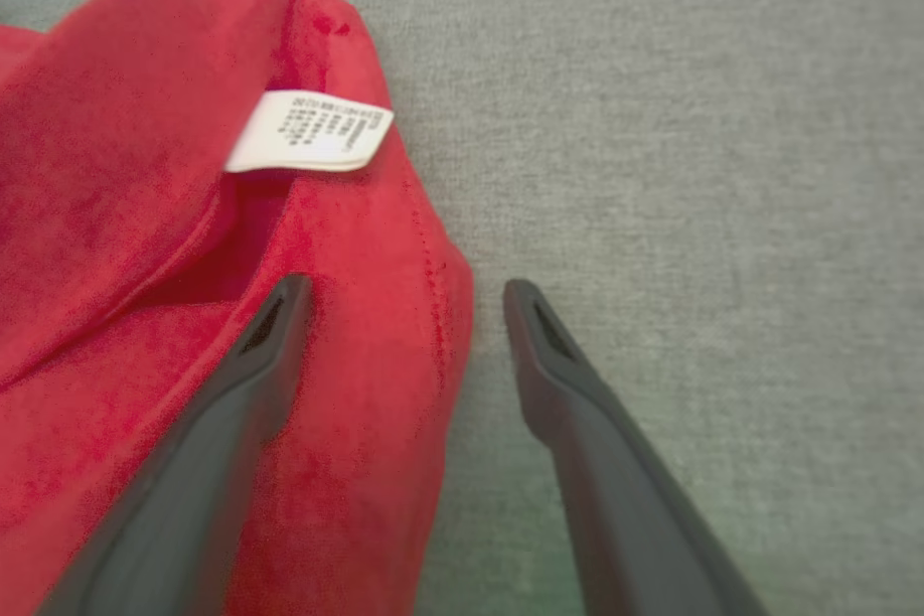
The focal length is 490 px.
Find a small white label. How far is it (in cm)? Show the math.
Pixel: (313, 130)
Endpoints: (243, 130), (387, 130)
Apparent size = 387 − 243 = 144 px
Physical size ≈ 3.2 cm
Depth = focal length × physical size / apparent size = 490 × 3.2 / 144 = 10.9 cm
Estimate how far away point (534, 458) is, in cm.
10.5
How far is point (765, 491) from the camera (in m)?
0.095
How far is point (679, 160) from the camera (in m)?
0.117
